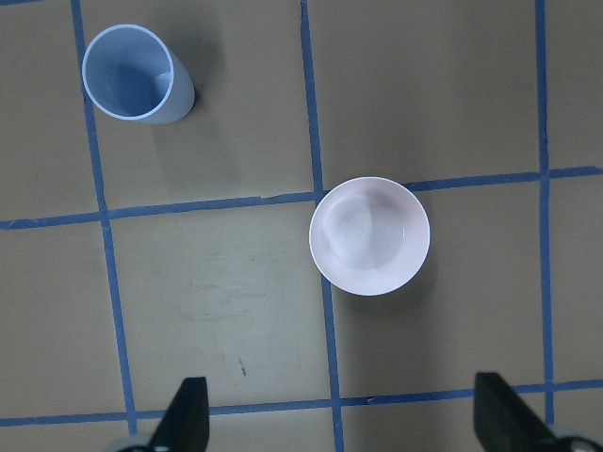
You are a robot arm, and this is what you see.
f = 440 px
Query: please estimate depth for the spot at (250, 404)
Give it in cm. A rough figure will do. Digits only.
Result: 50
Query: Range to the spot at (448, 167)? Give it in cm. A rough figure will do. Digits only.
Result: 46
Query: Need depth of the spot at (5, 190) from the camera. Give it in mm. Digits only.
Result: 481
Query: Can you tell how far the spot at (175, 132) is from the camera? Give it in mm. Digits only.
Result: 467
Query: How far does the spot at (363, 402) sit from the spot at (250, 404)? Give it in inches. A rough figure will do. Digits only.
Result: 5
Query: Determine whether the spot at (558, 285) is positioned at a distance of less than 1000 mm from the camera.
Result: yes
